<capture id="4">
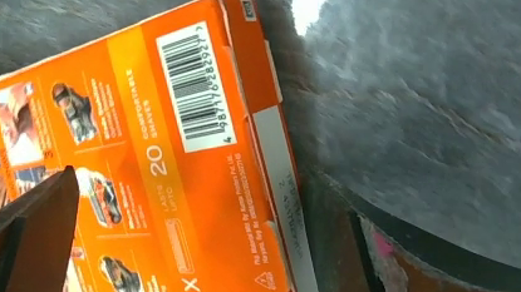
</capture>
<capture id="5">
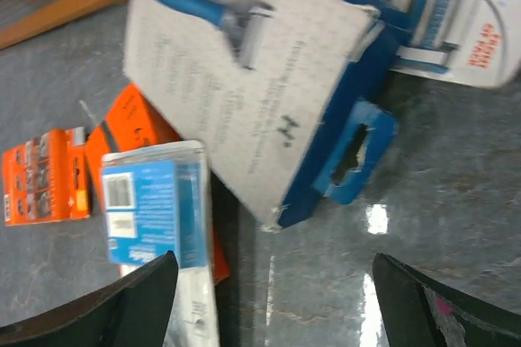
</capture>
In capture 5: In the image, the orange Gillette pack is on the left.
